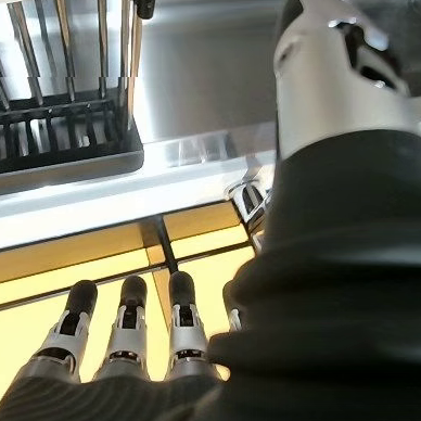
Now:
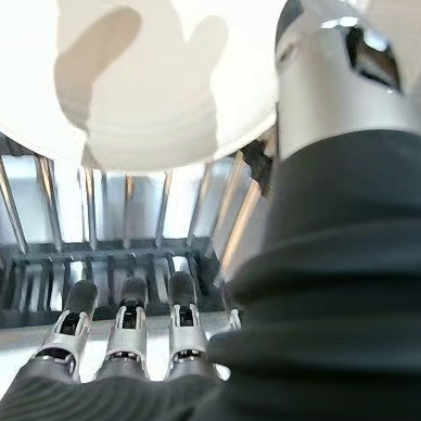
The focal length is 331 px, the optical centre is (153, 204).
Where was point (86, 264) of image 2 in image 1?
[4, 125]
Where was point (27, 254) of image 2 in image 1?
out of view
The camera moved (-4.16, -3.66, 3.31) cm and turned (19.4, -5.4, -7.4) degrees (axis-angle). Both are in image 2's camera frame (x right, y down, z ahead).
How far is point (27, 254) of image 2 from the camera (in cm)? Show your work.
Same point in image 1: out of view, so can't triangulate
Estimated depth ≈ 29.1 cm
